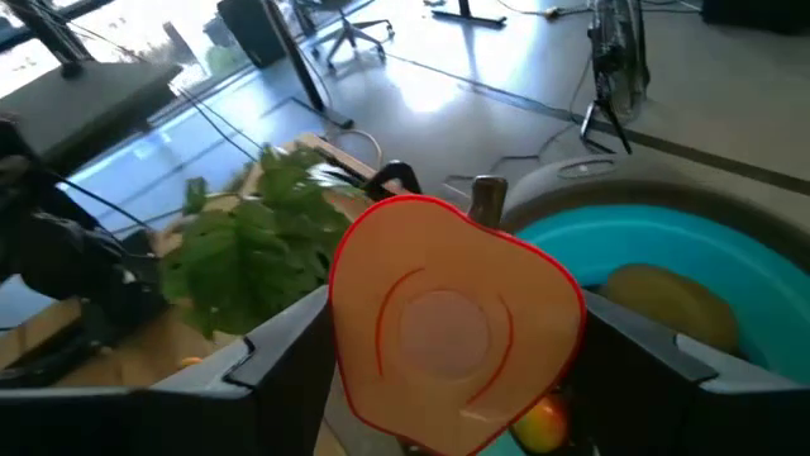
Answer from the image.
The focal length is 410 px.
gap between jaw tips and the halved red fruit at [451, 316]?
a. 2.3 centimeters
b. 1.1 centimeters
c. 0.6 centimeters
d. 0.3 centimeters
a

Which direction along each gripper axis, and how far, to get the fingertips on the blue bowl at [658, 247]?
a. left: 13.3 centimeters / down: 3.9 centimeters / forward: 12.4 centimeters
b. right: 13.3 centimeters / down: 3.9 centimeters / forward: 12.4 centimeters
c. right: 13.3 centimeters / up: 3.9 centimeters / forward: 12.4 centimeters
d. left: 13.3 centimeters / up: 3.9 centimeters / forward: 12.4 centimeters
b

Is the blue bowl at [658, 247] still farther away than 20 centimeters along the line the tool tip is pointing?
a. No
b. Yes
a

